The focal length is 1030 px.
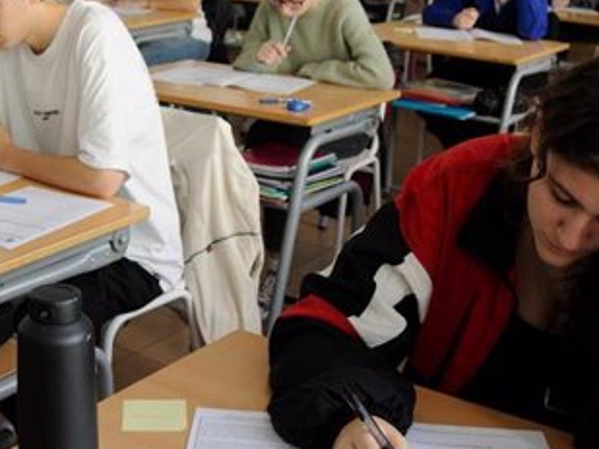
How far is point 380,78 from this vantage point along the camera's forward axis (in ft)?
10.9

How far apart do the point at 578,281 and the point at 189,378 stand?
0.51 m

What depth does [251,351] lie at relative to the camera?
4.75 ft

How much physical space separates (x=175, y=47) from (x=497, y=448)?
3.76 m

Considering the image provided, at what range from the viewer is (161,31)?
15.9 feet

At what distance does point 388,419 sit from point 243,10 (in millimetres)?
5435

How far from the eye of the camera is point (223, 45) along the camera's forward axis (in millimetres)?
5303

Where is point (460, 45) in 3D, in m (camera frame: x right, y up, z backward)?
(0.61, 0.68, -4.01)

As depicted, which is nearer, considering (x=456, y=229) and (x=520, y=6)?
(x=456, y=229)

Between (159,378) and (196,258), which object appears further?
(196,258)

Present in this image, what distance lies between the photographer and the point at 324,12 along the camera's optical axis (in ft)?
11.5

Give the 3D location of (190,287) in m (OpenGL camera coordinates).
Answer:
(-0.24, -0.14, -2.29)

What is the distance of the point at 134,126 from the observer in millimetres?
2060

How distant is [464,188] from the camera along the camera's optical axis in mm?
1403

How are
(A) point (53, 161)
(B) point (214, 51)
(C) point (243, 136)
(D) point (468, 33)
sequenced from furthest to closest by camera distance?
(B) point (214, 51) → (D) point (468, 33) → (C) point (243, 136) → (A) point (53, 161)

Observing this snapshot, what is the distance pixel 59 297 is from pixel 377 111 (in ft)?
7.57

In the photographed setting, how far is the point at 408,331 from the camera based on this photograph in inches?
55.6

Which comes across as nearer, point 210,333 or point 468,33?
point 210,333

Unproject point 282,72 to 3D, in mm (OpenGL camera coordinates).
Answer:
(-63, 529, -3599)

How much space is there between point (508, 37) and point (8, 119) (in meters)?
2.49

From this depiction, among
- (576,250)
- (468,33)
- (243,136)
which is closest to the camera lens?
(576,250)

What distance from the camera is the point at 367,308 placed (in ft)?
4.52

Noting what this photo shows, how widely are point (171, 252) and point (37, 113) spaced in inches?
17.0
